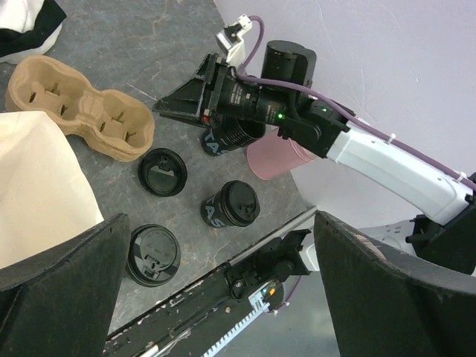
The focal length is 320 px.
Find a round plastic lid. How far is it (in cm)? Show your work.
Location: (152, 267)
Endpoints: (149, 286), (159, 226)
Apparent size = sqrt((159 - 149)^2 + (286 - 226)^2) = 61 px
Real size ≈ 8.6 cm
Distance = focal length * real size / apparent size = 320 * 8.6 / 61 = 45.1 cm
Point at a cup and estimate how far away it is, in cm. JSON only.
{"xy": [231, 208], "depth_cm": 58.5}
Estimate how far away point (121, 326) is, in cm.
50.0
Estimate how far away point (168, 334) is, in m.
0.543
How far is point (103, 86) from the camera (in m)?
0.611
